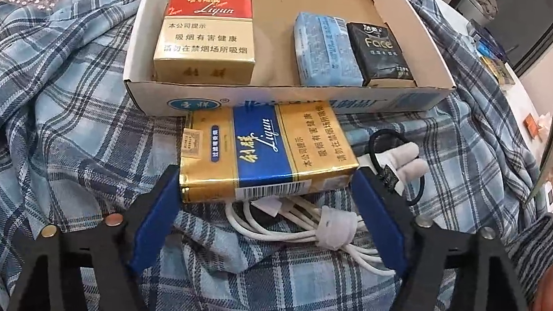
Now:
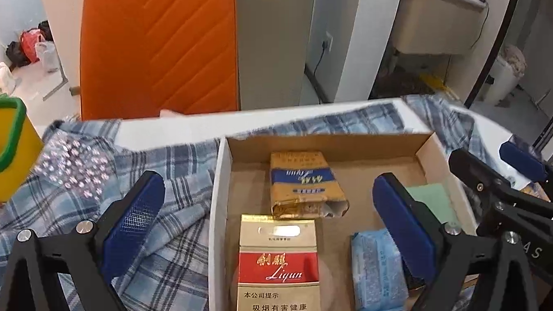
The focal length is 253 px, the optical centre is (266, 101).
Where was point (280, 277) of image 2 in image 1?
[210, 11]
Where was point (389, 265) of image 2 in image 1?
[335, 40]
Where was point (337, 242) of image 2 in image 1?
[279, 28]
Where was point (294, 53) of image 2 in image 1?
out of view
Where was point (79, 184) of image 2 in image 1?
[35, 1]
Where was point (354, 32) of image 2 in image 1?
out of view
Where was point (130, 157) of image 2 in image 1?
out of view
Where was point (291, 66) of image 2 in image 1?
out of view
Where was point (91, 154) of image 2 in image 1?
out of view
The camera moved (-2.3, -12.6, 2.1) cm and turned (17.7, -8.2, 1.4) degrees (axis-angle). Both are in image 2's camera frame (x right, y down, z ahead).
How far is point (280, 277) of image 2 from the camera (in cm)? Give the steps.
In image 1: (210, 11)
Lens distortion: too large to triangulate
Depth ≈ 14.0 cm
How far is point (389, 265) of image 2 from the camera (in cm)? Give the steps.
In image 1: (335, 40)
Lens distortion: too large to triangulate
Depth ≈ 15.6 cm
